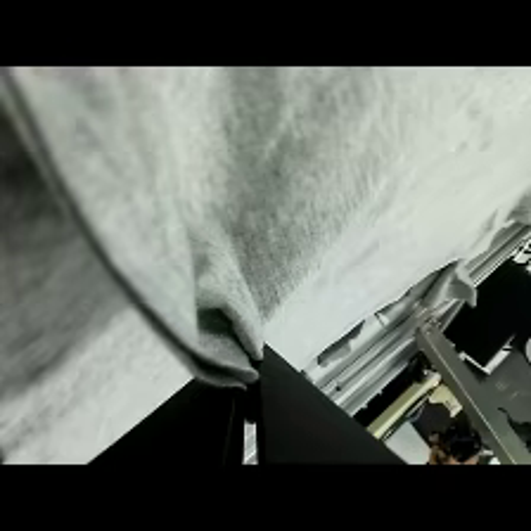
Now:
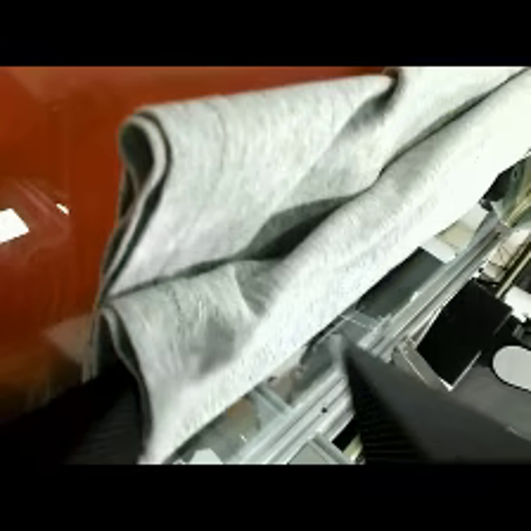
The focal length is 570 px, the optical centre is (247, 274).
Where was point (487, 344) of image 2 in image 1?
[520, 328]
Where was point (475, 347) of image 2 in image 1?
[507, 329]
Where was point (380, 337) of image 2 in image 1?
[403, 316]
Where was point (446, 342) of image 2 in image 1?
[478, 323]
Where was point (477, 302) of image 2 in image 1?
[513, 283]
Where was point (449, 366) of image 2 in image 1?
[479, 347]
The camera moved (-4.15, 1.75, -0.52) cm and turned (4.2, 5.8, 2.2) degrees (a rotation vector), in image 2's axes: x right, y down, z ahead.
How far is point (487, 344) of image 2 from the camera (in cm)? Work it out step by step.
Match in image 1: (520, 328)
Lens distortion: small
With the camera's turn undone = (520, 328) rotated by (-4.2, -5.8, -2.2) degrees = (457, 358)
Parallax in x = 457 - 487 = -30 px
Pixels from centre = 457 - 247 = 210 px
Depth = (focal length × move right - pixels from centre × move ahead) / parallax = (570 × (-4.15) - 210 × (-0.52)) / (-30) = (-2365.5 - (-109.2)) / (-30) = -2256.3 / (-30) = 75.2 cm
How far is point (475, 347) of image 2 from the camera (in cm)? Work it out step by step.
Match in image 1: (507, 329)
Lens distortion: small
With the camera's turn undone = (507, 329) rotated by (-4.2, -5.8, -2.2) degrees = (445, 360)
Parallax in x = 445 - 475 = -30 px
Pixels from centre = 445 - 247 = 198 px
Depth = (focal length × move right - pixels from centre × move ahead) / parallax = (570 × (-4.15) - 198 × (-0.52)) / (-30) = (-2365.5 - (-102.96)) / (-30) = -2262.54 / (-30) = 75.4 cm
